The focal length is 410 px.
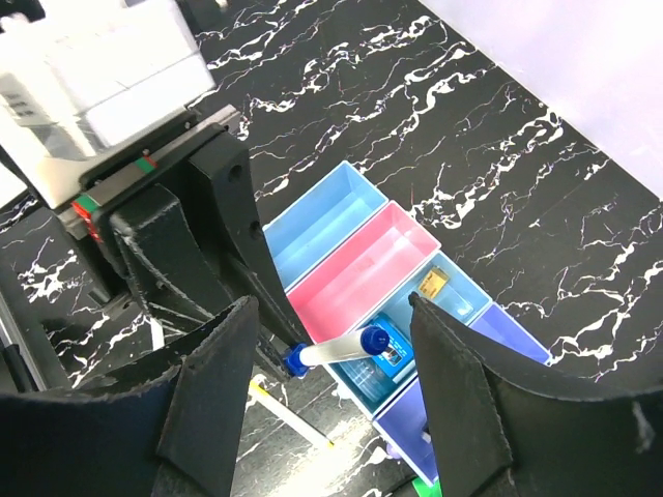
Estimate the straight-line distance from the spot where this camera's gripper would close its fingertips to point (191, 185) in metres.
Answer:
0.07

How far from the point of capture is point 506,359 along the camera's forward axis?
87mm

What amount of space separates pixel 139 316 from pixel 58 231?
186mm

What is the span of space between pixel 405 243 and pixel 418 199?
63 millimetres

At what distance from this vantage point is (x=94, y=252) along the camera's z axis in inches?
6.56

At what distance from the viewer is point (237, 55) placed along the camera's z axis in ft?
2.03

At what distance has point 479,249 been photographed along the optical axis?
489mm

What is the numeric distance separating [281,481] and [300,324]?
0.32 meters

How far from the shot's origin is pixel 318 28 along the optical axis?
2.017ft

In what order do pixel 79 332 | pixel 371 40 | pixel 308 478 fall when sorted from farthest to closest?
pixel 371 40, pixel 79 332, pixel 308 478

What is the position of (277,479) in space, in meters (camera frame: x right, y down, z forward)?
(-0.064, 0.250, 0.442)

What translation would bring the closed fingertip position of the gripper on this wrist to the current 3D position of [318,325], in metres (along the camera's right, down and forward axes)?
(-0.018, 0.067, 0.333)

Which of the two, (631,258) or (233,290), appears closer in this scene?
(233,290)

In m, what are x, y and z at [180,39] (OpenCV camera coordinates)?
(-0.039, -0.054, 0.101)

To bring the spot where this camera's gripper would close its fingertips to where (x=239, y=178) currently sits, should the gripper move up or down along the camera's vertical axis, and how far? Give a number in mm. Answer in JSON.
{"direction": "up", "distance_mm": 49}

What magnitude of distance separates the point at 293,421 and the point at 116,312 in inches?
12.02

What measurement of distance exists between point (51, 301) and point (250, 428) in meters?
0.32

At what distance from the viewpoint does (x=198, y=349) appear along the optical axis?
95mm

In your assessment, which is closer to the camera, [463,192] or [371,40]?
[463,192]

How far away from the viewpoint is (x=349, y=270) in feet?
1.63

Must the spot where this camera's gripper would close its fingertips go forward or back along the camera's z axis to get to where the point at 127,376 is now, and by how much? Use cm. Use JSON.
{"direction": "back", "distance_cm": 7.0}

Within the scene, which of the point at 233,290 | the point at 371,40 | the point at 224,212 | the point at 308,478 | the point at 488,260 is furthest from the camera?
the point at 371,40

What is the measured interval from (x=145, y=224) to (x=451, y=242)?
0.41 meters

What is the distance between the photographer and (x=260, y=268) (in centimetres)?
19.1

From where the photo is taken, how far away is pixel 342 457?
441mm

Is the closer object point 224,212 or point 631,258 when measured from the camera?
point 224,212

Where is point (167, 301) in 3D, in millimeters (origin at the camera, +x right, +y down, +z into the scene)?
(-80, 23, 191)
